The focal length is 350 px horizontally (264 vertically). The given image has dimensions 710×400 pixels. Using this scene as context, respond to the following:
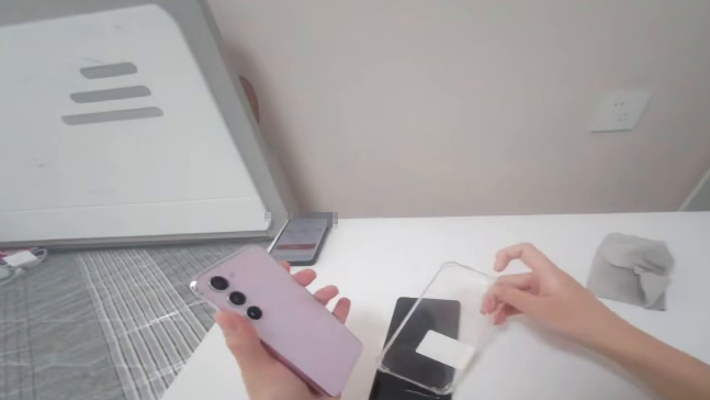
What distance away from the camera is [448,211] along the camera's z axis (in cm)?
92.3

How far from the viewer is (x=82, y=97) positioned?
2.498 feet

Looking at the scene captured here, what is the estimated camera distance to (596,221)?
0.49 m

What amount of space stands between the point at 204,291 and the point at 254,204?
26.50 inches

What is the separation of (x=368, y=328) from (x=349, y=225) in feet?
0.95

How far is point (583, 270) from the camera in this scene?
0.40 meters

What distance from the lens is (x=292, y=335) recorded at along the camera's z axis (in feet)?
0.70

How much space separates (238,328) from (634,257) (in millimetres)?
455

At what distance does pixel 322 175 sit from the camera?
101.4 cm

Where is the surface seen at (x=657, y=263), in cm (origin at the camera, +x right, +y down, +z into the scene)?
(34.8, 9.1, 36.9)

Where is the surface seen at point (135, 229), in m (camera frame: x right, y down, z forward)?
(-0.542, 0.102, 0.910)

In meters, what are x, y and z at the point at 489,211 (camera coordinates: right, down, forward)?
(0.336, 0.037, 0.878)

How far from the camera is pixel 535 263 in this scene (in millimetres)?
290

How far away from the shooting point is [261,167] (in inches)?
31.57

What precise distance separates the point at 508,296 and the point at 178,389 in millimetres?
348

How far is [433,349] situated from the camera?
10.70 inches

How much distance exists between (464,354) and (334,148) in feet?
2.74
